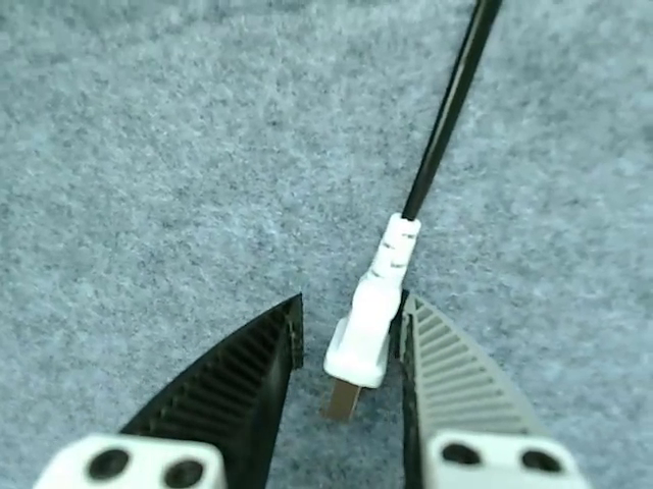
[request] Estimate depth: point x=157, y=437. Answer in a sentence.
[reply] The estimated depth of point x=157, y=437 from the camera is 8 cm.
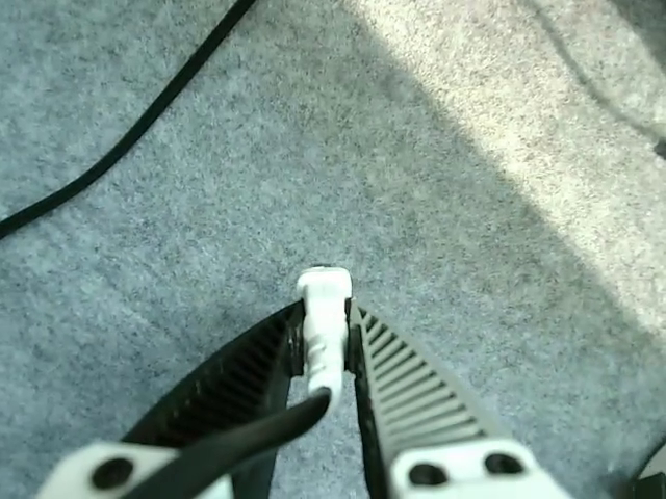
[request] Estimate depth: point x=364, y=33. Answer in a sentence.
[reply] The estimated depth of point x=364, y=33 from the camera is 15 cm.
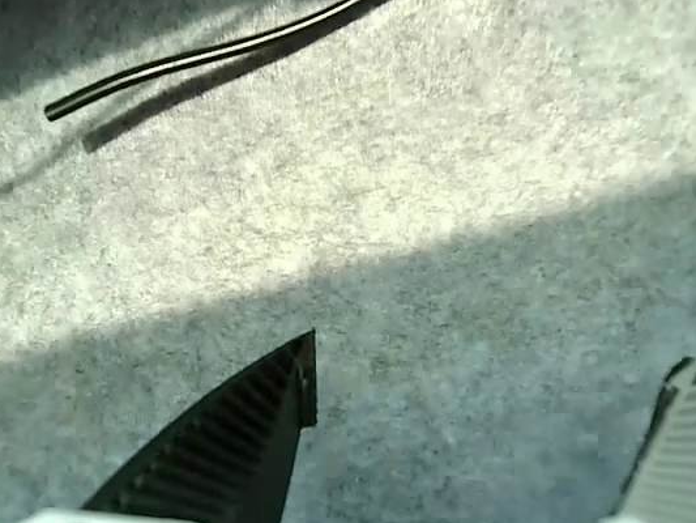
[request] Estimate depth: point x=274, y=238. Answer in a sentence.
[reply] The estimated depth of point x=274, y=238 from the camera is 15 cm.
